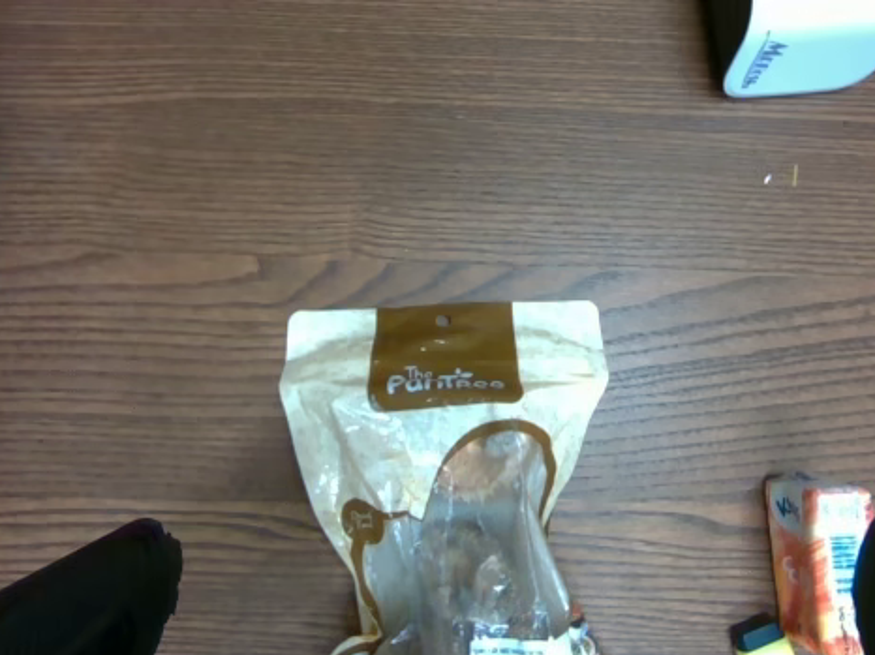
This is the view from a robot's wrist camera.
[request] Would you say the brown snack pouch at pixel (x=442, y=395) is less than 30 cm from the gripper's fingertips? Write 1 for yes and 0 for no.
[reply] 1
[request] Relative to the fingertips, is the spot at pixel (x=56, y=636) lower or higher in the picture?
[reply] lower
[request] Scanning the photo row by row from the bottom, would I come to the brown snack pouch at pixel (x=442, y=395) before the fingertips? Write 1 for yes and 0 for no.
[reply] 0
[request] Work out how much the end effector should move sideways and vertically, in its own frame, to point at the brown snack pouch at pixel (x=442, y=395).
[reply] left by 2.5 cm; down by 7.2 cm
